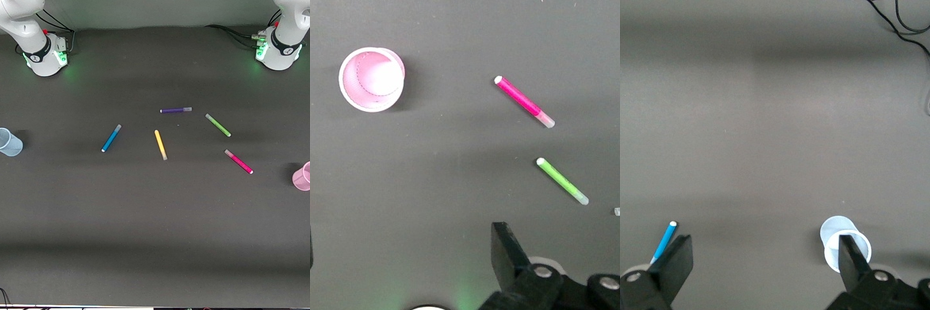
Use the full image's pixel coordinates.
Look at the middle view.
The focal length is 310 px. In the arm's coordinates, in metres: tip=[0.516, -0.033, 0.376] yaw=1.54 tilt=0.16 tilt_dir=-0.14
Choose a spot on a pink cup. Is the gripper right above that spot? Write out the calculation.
Pink cup: pixel (372, 79)
Spot straight below the gripper: (419, 108)
Offset right in the picture ~ -0.077 m
Offset up in the picture ~ 0.054 m
Picture right, in the arm's axes = (cos(yaw), sin(yaw)) = (cos(1.54), sin(1.54)) = (0.031, 1.000)
Picture up, in the arm's axes = (-sin(yaw), cos(yaw)) = (-1.000, 0.031)
Move = offset right * picture right + offset up * picture up = -0.077 * (0.031, 1.000) + 0.054 * (-1.000, 0.031) = (-0.056, -0.075) m
New position = tip + move = (0.516, -0.033) + (-0.056, -0.075) = (0.460, -0.108) m
Length of the move = sqrt((-0.056)**2 + (-0.075)**2) = 0.094 m
Lined up (within 0.02 m)? 0.094 >= 0.02, so no
